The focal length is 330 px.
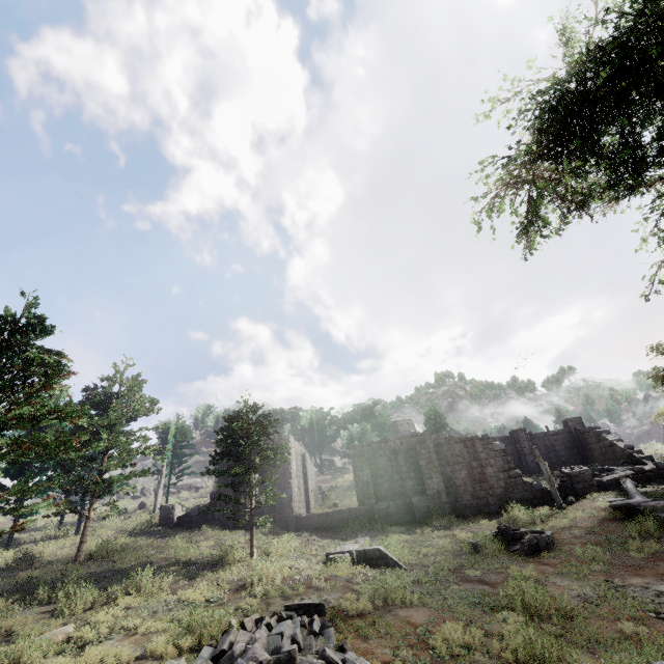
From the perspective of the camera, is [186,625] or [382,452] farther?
[382,452]

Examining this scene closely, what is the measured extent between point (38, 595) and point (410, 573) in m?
13.7

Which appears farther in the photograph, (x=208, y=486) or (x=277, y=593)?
(x=208, y=486)

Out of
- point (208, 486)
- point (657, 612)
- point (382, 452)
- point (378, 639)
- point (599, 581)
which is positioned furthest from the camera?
point (208, 486)

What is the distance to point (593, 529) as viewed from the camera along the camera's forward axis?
1605 cm

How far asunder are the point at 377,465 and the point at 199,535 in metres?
13.0

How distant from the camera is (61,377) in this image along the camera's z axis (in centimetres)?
1224

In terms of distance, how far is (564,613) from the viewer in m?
9.41

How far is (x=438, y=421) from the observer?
49844mm

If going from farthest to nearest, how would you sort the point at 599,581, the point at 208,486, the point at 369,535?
1. the point at 208,486
2. the point at 369,535
3. the point at 599,581

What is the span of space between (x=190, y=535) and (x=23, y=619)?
12.8 meters

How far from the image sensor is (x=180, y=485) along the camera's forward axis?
57.3 metres

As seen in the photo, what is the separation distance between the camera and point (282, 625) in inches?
325

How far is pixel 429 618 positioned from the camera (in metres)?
9.08

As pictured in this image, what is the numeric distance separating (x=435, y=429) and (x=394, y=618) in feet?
142

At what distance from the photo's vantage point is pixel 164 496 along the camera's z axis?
165 ft

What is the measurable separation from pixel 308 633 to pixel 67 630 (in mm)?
6717

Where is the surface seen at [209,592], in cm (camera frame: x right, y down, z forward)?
(-427, 906, 1153)

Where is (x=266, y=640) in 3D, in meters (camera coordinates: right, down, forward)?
(-1.54, 7.22, 7.77)

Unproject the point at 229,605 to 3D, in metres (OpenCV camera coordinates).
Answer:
(-3.30, 8.83, 10.73)

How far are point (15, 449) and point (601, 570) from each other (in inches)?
826

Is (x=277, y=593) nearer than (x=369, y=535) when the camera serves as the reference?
Yes

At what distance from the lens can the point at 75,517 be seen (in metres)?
37.5
